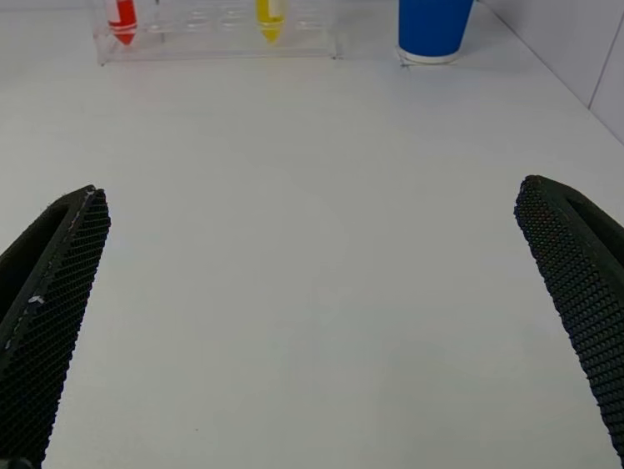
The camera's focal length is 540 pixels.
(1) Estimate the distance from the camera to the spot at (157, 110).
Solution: 442 mm.
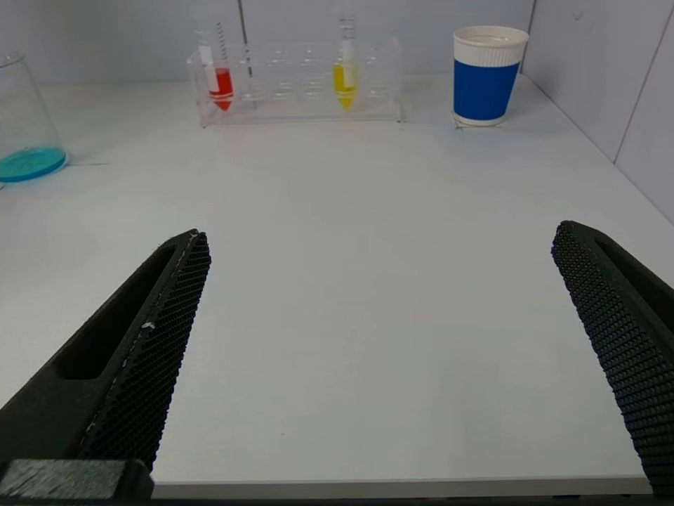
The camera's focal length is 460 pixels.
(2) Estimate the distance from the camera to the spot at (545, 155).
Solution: 454 mm.
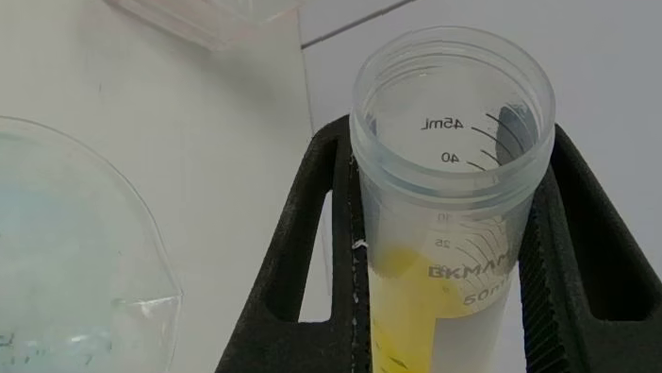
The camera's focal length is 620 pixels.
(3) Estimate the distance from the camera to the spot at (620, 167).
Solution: 317 mm.
